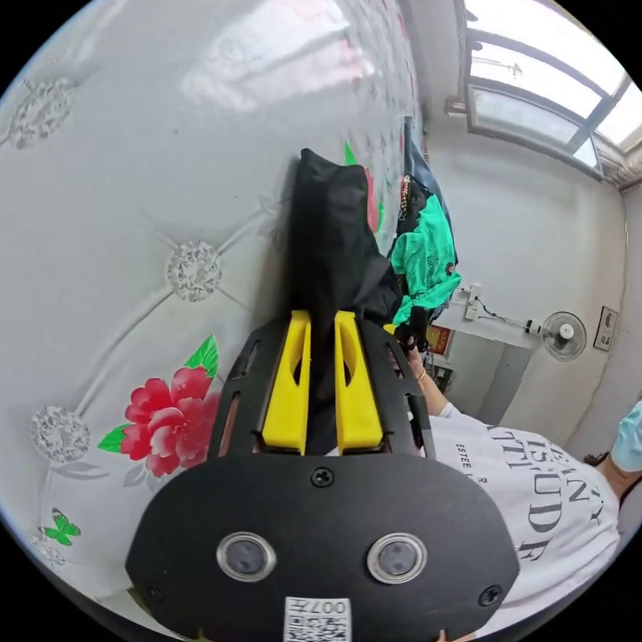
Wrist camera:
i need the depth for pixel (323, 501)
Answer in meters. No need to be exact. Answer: Close to 0.04 m.
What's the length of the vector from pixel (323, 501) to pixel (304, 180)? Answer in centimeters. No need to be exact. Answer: It comes to 16 cm.
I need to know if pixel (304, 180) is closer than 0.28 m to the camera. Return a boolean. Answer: true
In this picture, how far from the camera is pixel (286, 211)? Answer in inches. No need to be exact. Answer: That's 5 in.
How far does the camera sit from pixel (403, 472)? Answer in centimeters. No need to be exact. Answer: Around 5 cm.
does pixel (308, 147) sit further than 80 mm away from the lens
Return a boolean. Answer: true
